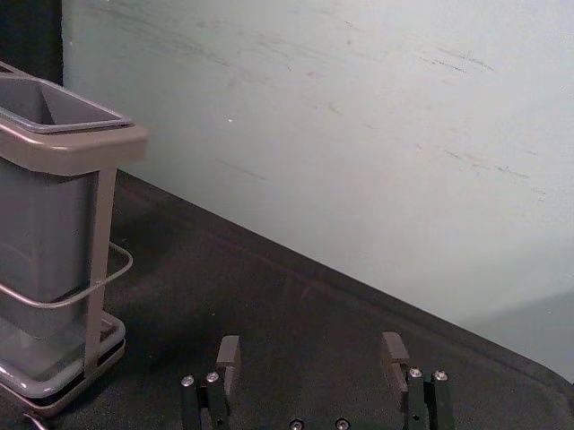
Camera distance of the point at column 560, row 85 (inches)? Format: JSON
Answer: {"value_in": 20.9}
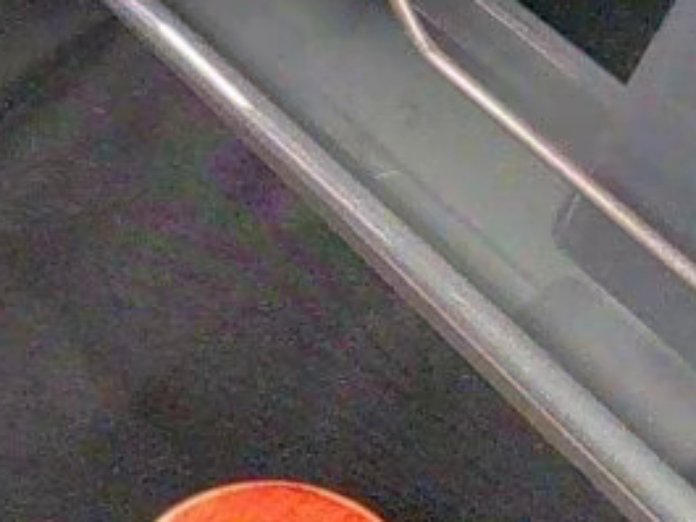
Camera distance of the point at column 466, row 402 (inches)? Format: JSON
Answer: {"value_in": 8.9}
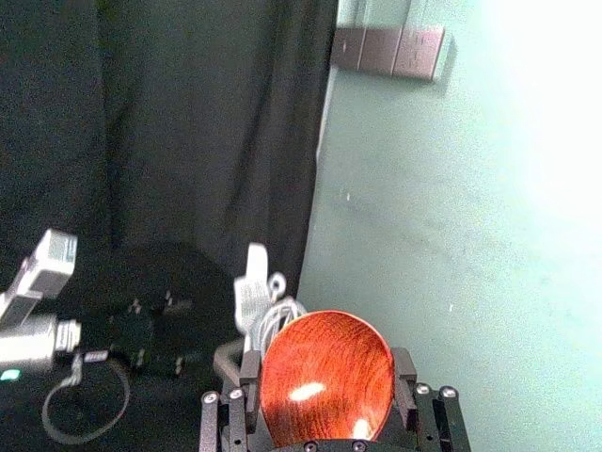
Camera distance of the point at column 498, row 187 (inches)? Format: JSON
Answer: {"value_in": 26.7}
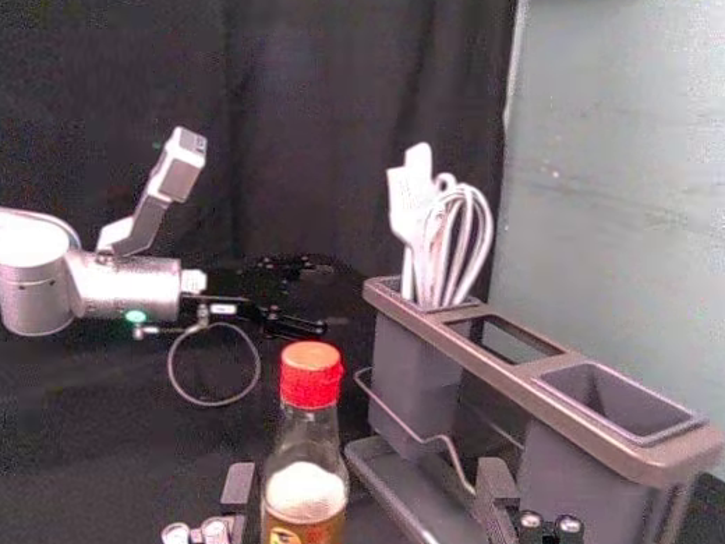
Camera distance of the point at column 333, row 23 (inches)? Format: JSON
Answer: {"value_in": 34.5}
